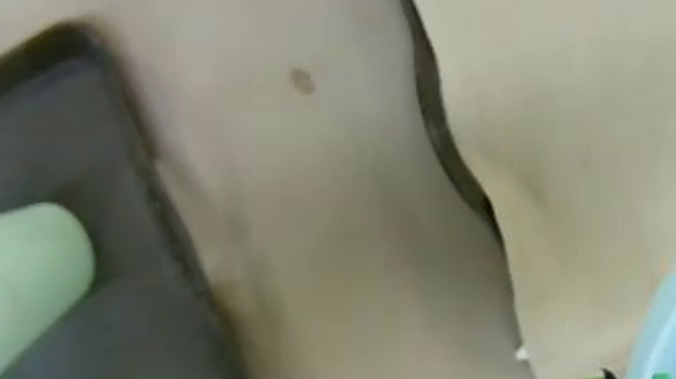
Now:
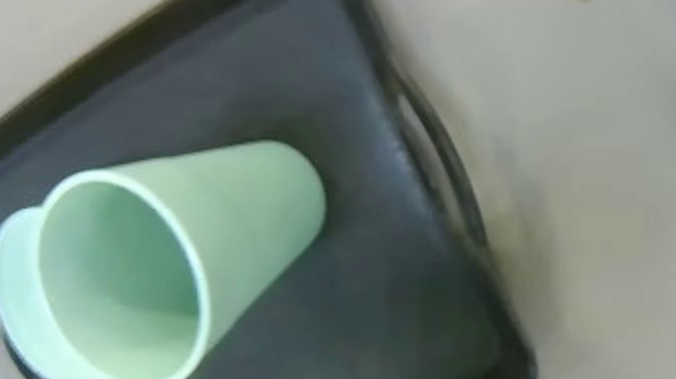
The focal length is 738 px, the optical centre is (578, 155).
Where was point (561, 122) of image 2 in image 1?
[284, 203]
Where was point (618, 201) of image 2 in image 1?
[334, 276]
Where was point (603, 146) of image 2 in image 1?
[321, 227]
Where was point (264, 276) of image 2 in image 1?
[27, 331]
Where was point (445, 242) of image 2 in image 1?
[190, 302]
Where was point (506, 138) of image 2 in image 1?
[238, 215]
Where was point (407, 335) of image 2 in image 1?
out of view
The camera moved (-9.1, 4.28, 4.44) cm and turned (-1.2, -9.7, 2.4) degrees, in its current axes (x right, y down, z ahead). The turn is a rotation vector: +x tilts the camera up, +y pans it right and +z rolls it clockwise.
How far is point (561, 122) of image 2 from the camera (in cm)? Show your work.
Match in image 1: (284, 203)
Lens distortion: too large to triangulate
Estimated depth ≈ 39.1 cm
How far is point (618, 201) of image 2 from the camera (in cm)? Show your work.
Match in image 1: (334, 276)
Lens distortion: too large to triangulate
Estimated depth ≈ 39.7 cm
